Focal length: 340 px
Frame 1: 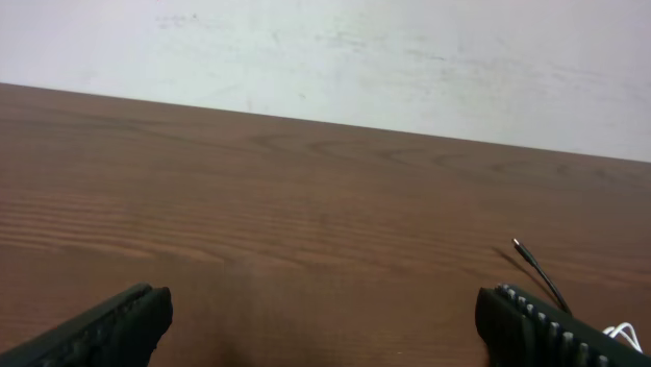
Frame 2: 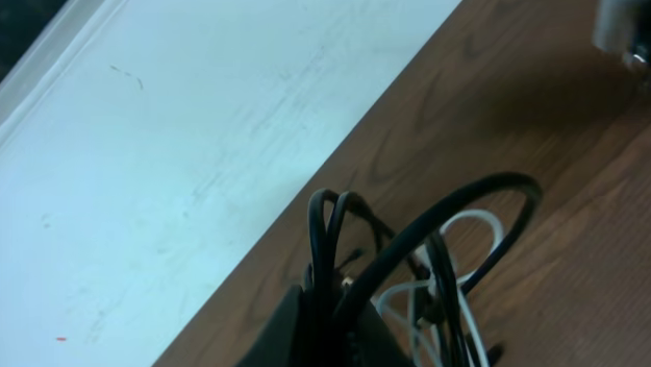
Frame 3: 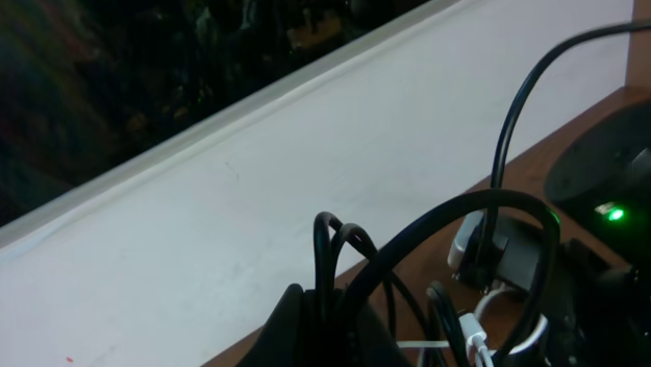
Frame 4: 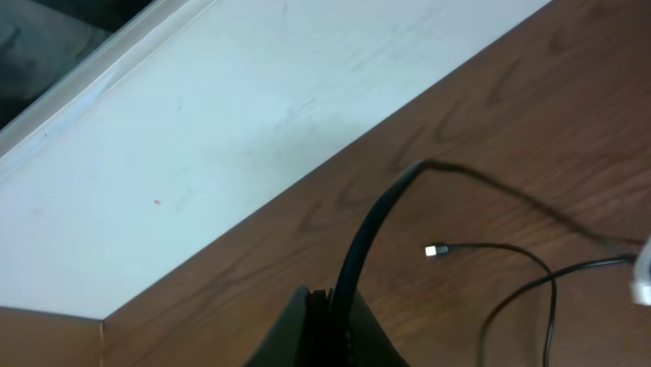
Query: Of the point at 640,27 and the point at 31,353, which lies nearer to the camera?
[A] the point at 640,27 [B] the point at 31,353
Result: [A] the point at 640,27
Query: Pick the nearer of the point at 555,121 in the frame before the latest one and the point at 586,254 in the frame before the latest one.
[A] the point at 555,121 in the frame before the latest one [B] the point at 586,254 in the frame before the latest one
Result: [B] the point at 586,254 in the frame before the latest one
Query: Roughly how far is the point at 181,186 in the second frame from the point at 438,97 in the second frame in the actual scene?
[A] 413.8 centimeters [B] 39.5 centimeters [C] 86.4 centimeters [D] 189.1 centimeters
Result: [B] 39.5 centimeters
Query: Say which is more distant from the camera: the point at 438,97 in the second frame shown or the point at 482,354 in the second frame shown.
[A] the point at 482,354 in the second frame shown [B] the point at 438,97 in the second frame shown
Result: [B] the point at 438,97 in the second frame shown
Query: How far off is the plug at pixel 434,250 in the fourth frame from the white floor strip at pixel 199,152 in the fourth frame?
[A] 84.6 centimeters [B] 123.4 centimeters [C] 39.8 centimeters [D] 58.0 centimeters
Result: [C] 39.8 centimeters
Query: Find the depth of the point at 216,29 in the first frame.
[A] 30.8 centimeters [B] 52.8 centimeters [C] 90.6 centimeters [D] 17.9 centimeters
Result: [B] 52.8 centimeters
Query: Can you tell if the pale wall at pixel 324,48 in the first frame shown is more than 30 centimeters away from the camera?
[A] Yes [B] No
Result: [A] Yes
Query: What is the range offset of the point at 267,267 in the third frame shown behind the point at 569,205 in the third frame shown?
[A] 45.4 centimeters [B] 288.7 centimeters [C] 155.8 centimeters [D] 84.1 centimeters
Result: [A] 45.4 centimeters
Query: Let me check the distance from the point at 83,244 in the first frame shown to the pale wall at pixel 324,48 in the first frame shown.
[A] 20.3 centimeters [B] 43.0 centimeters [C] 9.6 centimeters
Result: [B] 43.0 centimeters
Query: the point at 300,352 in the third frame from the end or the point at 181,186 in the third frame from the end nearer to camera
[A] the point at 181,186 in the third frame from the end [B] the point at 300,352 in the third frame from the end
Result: [B] the point at 300,352 in the third frame from the end
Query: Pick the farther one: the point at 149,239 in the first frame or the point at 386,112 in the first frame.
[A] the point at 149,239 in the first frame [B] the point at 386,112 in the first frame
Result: [B] the point at 386,112 in the first frame
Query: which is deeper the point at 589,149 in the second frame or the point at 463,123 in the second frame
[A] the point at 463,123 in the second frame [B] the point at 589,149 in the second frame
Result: [A] the point at 463,123 in the second frame
